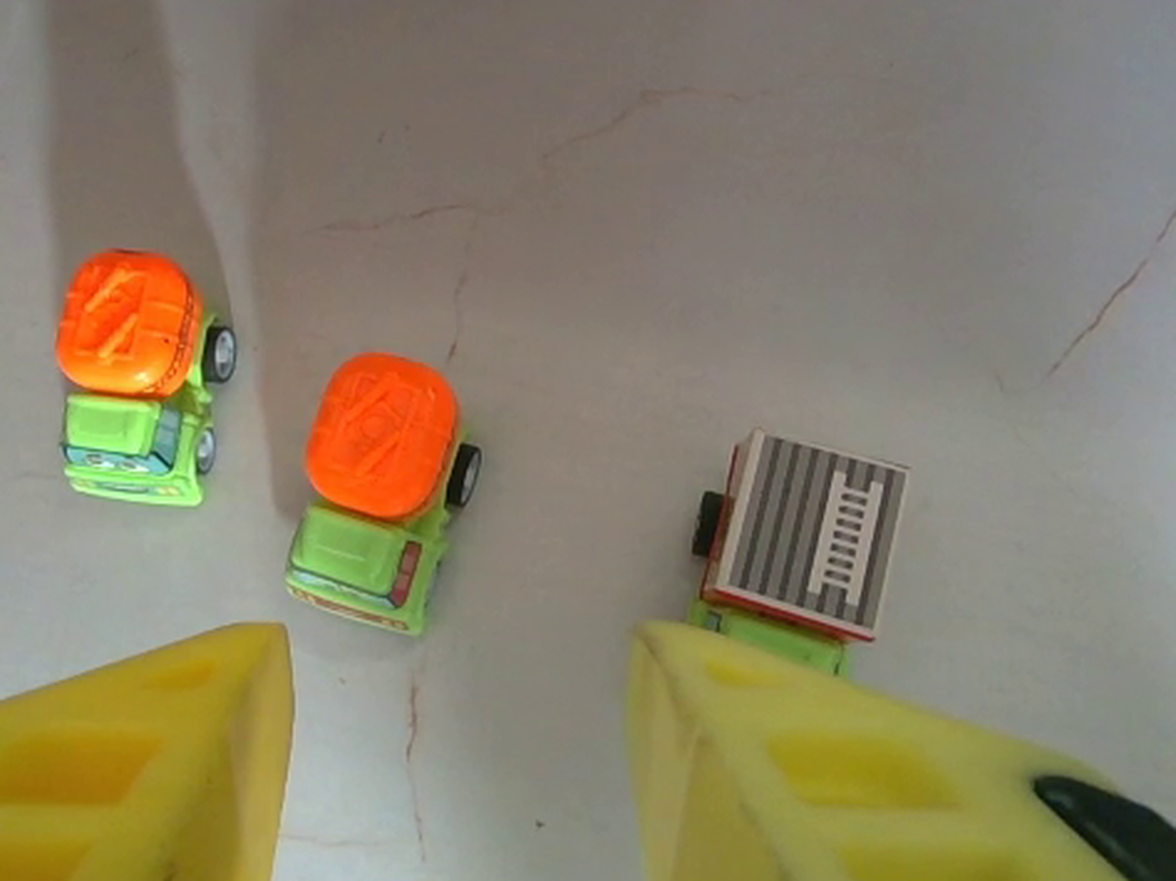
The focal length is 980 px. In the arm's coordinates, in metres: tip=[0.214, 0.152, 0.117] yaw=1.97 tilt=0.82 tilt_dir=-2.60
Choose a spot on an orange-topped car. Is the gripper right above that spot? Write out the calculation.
Orange-topped car: at (393, 465)
Where the gripper would land: (541, 670)
Error right in the image ≈ -0.023 m
Error up in the image ≈ 0.035 m
Image right, in the arm's axes = (cos(yaw), sin(yaw)) = (cos(1.97), sin(1.97)) = (-0.389, 0.921)
Image up, in the arm's axes = (-sin(yaw), cos(yaw)) = (-0.921, -0.389)
Move = error right · image right + error up · image up = -0.023 · (-0.389, 0.921) + 0.035 · (-0.921, -0.389) = (-0.023, -0.035) m
New position = tip + move = (0.214, 0.152) + (-0.023, -0.035) = (0.191, 0.117) m
Length of the move = √((-0.023)² + (-0.035)²) = 0.042 m
Lined up (within 0.02 m)? 0.042 ≥ 0.02, so no
